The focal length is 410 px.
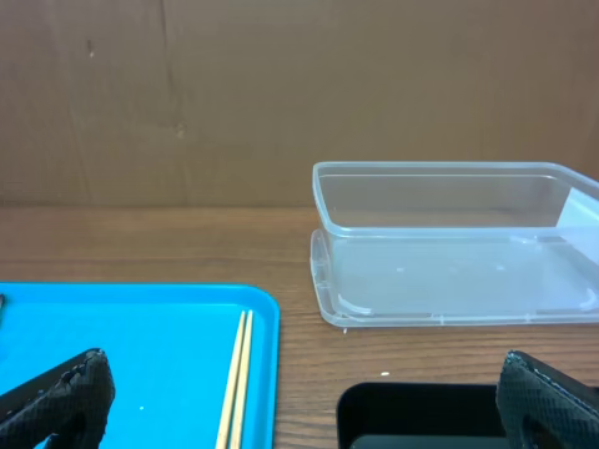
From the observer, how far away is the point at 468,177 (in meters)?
0.503

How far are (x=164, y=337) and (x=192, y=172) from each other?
30.9 centimetres

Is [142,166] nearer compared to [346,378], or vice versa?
[346,378]

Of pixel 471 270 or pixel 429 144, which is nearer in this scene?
pixel 471 270

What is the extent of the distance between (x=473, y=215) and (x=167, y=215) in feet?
1.430

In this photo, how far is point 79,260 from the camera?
1.618ft

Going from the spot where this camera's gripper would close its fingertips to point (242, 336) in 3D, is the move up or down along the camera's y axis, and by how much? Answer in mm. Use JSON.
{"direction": "down", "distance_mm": 67}

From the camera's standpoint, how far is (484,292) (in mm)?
386

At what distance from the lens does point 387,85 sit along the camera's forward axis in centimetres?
56.2

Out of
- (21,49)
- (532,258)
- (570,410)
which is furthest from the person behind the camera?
(21,49)

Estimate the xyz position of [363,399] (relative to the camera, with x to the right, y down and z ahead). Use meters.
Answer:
(0.043, 0.118, 0.272)

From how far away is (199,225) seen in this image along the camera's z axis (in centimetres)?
58.4

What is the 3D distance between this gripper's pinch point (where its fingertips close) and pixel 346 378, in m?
0.257

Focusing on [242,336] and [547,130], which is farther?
[547,130]

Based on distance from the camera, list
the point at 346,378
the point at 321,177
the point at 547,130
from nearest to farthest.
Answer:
the point at 346,378 < the point at 321,177 < the point at 547,130

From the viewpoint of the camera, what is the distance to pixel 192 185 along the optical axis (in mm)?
624

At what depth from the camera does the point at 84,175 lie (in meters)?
0.613

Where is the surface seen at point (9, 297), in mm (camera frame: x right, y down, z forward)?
(-293, 74, 409)

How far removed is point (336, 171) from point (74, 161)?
400mm

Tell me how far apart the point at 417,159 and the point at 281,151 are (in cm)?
20.6

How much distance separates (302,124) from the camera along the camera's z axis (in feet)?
1.918

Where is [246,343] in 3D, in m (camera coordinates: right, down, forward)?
(-0.047, 0.105, 0.359)

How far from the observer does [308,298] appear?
1.406ft

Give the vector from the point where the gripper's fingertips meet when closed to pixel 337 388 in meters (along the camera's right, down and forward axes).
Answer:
(0.030, 0.096, 0.227)

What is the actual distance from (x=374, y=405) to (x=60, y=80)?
1.858 feet

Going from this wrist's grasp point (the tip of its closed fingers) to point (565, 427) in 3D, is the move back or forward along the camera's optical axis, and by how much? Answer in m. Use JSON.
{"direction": "back", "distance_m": 0.024}

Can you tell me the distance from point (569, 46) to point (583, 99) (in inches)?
3.17
